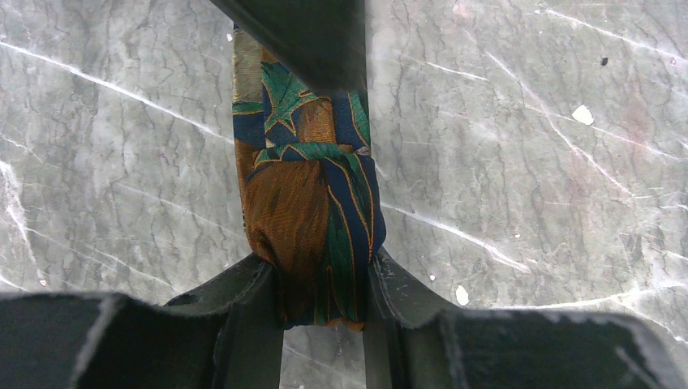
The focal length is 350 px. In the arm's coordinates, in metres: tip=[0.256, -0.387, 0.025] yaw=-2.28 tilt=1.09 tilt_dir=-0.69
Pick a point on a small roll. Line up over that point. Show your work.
Small roll: at (312, 210)
Spot straight below the gripper: (328, 237)
Offset right in the image ≈ -0.002 m
Offset up in the image ≈ 0.006 m
Image right, in the arm's axes = (cos(yaw), sin(yaw)) = (cos(-2.28), sin(-2.28)) = (-0.651, -0.759)
Image up, in the arm's axes = (-sin(yaw), cos(yaw)) = (0.759, -0.651)
Move = offset right × image right + offset up × image up = -0.002 × (-0.651, -0.759) + 0.006 × (0.759, -0.651) = (0.006, -0.002) m
Target = tip + move = (0.256, -0.387) + (0.006, -0.002) = (0.262, -0.389) m
Length of the move = √(0.006² + (-0.002)²) = 0.006 m
Already lined up (within 0.02 m)? 0.006 < 0.02, so yes
